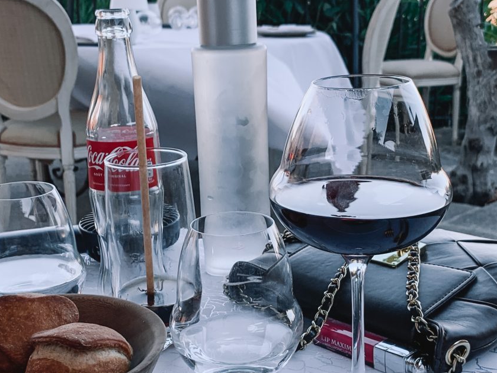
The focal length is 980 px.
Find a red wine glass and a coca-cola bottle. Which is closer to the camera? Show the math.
Red wine glass: at (359, 206), depth ≈ 60.6 cm
Coca-cola bottle: at (113, 124), depth ≈ 86.2 cm
Compare the depths: 60.6 < 86.2
Answer: red wine glass
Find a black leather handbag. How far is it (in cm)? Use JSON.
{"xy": [451, 295], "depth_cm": 69.6}
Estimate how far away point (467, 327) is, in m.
0.665
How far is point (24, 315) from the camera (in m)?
0.614
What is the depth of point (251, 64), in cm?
78.7
